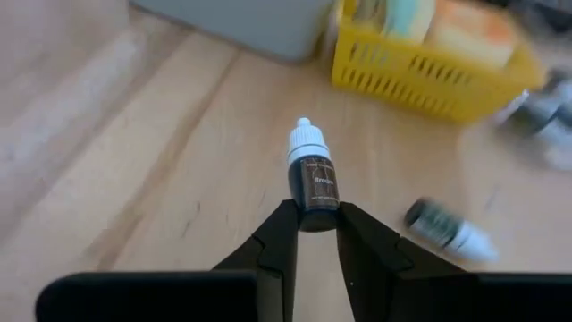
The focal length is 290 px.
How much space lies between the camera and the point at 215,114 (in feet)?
0.639

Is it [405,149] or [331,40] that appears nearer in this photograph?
[405,149]

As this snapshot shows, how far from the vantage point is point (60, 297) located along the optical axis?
0.035 meters

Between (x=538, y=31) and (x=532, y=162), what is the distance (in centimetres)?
31.6

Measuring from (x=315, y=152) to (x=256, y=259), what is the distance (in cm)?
5.6

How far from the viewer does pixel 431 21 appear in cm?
20.5

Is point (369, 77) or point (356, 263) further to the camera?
point (369, 77)

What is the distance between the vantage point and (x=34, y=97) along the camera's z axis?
17.3cm

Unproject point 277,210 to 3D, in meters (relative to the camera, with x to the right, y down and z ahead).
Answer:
(-0.003, 0.016, 0.095)

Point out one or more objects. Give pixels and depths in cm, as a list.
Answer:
- small dark dropper bottle (312, 177): 10.2 cm

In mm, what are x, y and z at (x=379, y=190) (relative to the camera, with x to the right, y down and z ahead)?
(58, 18, 183)

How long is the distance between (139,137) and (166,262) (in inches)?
3.13

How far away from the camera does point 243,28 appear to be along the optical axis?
0.763ft

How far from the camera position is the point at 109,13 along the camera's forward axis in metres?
0.238

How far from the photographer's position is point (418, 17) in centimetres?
19.3

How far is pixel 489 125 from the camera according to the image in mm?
251

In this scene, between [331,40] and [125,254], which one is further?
[331,40]

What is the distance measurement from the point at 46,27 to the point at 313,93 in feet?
0.675
